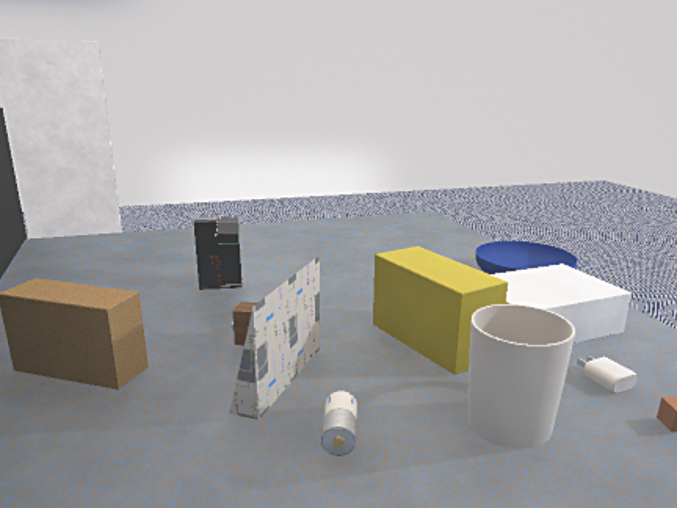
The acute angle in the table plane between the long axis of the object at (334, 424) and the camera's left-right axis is 87°.
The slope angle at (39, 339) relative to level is 90°.
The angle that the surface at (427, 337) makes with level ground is 90°.
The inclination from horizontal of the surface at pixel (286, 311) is 90°.
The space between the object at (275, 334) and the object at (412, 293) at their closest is 81 mm.
